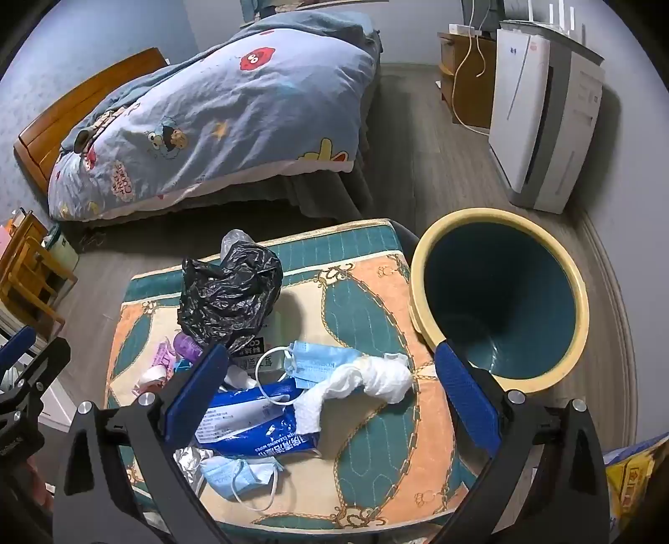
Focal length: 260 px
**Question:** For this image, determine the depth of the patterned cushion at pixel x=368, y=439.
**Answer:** 21.7 cm.

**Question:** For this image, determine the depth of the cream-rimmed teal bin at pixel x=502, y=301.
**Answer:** 40.8 cm.

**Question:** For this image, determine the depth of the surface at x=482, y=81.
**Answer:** 78.8 cm.

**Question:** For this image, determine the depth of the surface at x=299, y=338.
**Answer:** 29.8 cm.

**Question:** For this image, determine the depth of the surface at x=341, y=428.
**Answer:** 23.0 cm.

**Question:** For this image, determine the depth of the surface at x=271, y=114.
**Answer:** 36.5 cm.

